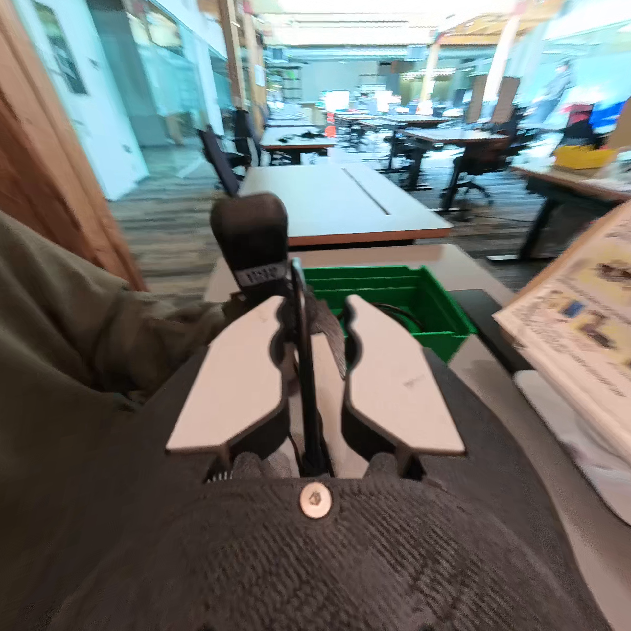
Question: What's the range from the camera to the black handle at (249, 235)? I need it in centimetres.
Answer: ~15.4 cm

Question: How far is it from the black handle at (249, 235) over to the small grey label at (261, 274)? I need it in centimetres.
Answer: ~5.3 cm

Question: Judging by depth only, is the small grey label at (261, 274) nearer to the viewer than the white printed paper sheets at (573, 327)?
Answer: Yes

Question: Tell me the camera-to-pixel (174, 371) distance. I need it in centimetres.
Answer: ~35.0 cm

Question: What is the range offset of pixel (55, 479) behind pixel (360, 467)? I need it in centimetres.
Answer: ~6.2 cm

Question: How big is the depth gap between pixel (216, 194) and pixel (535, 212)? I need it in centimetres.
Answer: ~75.5 cm

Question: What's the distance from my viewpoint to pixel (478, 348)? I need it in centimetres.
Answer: ~51.0 cm

